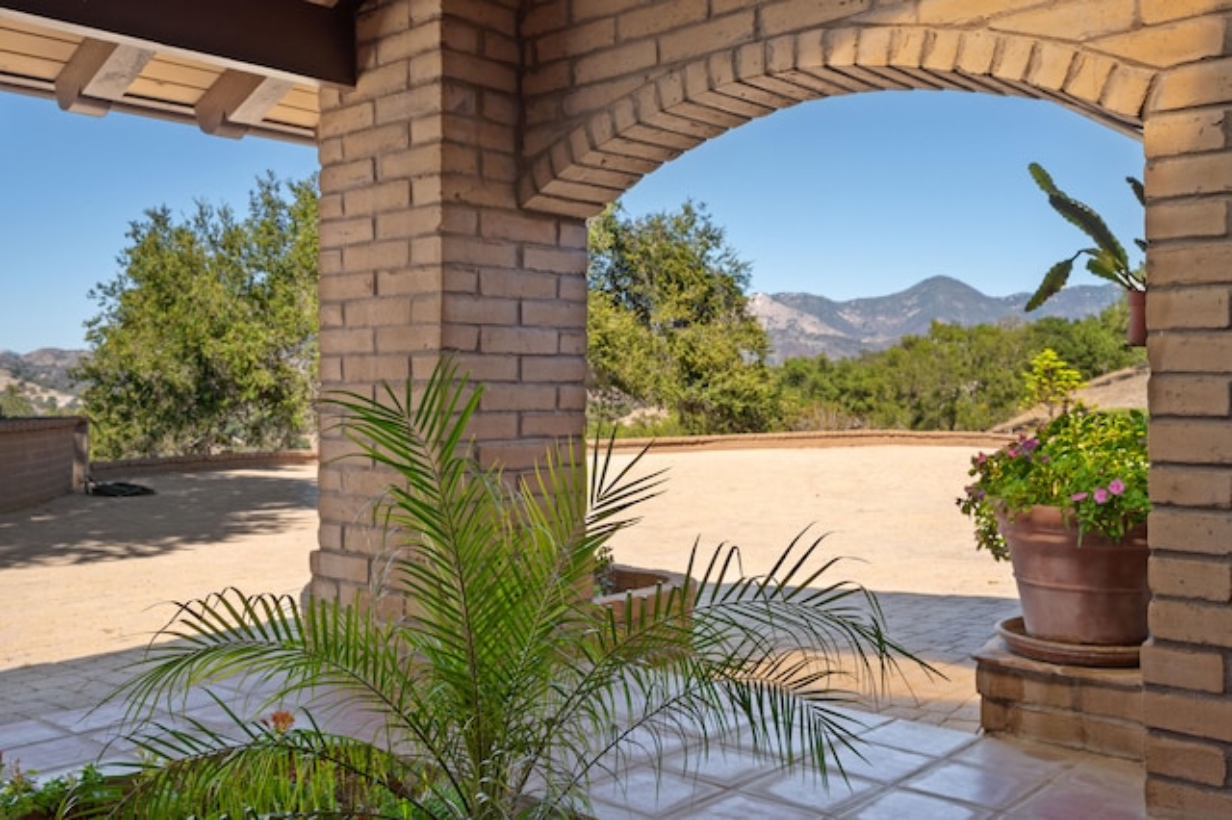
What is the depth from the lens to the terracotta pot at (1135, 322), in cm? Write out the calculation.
Edge pixels: (1136, 289), (1137, 347)
Actual size parallel to the image plane: about 16.8 cm
Apparent size = sqrt((1137 - 1136)^2 + (347 - 289)^2) = 58 px
Focal length: about 1140 px
Depth = focal length * actual size / apparent size = 1140 * 16.8 / 58 = 330.2 cm
